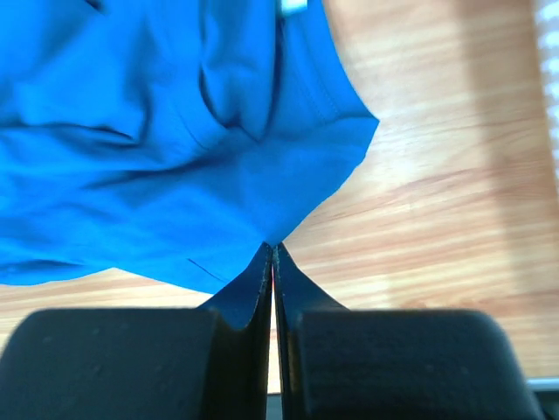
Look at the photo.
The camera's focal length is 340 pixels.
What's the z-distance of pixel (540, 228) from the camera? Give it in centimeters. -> Maybe 20.2 cm.
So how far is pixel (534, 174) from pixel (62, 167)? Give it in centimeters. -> Roughly 27.5 cm in a straight line.
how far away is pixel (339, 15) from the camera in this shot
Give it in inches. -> Estimated at 6.9 in.
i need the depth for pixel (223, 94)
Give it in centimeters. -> It's 18.3 cm away.
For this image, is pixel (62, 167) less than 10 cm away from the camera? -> No
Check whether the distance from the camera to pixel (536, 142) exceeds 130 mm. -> Yes
